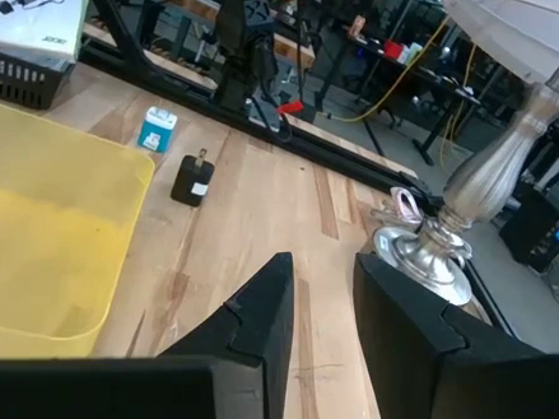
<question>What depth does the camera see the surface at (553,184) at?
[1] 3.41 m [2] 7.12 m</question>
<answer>1</answer>
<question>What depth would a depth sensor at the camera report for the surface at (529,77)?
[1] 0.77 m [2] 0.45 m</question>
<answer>2</answer>
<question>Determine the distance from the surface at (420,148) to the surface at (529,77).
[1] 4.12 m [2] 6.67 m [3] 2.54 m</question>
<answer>1</answer>
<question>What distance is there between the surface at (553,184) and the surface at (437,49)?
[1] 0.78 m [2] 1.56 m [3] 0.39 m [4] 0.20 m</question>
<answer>2</answer>
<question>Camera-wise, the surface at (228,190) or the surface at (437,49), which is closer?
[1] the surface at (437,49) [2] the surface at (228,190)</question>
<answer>2</answer>
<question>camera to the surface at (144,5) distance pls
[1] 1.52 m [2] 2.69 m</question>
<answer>1</answer>
